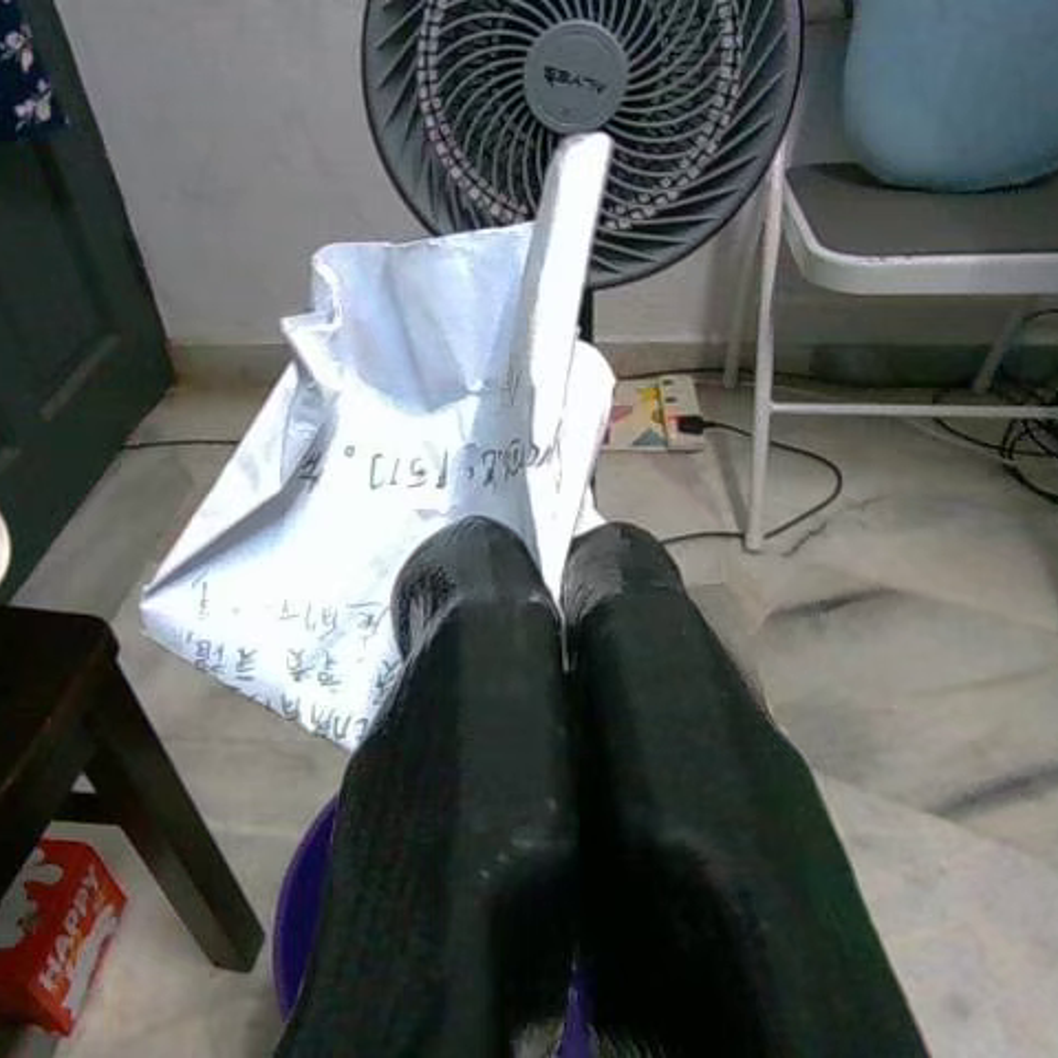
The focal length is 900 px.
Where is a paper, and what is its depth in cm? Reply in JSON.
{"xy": [441, 397], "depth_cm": 13.0}
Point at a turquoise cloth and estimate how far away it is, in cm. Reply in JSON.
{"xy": [970, 93], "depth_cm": 99.6}
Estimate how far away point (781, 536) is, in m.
1.165
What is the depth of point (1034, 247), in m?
0.911
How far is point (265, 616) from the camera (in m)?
0.127
